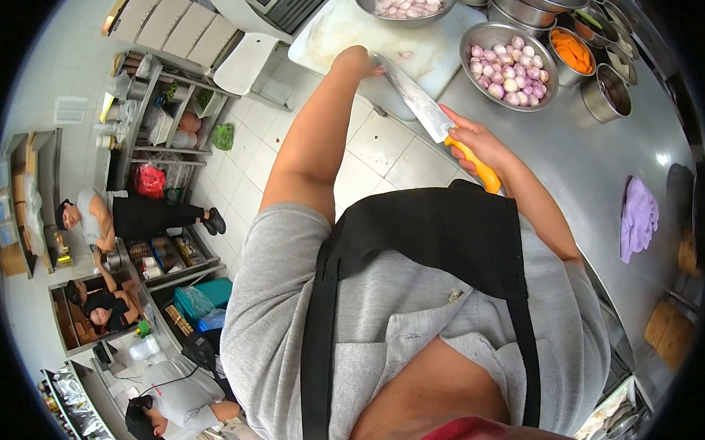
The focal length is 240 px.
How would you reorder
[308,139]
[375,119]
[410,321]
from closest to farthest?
[410,321]
[308,139]
[375,119]

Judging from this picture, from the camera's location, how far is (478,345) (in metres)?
0.121

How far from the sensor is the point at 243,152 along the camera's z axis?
164.4 centimetres

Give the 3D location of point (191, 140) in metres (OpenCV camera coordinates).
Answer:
(-1.325, -0.648, 1.511)

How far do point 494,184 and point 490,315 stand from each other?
0.268 meters

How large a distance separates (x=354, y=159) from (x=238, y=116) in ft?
3.543

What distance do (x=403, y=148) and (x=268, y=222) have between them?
111.3cm

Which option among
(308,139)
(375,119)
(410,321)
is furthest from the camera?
(375,119)

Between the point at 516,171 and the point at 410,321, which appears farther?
the point at 516,171

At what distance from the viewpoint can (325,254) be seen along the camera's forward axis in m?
0.219

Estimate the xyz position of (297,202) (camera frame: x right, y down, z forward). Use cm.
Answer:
(-6.1, -1.9, 25.8)

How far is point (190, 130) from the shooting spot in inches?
56.91

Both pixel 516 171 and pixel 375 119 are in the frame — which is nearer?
pixel 516 171

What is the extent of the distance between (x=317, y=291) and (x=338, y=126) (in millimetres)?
235

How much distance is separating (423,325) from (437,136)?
346 mm

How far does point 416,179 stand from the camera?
3.936 ft

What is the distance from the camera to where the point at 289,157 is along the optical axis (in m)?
0.292

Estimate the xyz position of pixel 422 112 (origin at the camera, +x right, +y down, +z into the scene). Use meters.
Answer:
(0.129, -0.197, 0.386)

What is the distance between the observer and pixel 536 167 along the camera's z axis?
35.5 cm

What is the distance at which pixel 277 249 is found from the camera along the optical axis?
20.4 centimetres

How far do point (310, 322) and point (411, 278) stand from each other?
0.083m

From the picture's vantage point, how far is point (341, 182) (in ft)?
4.613
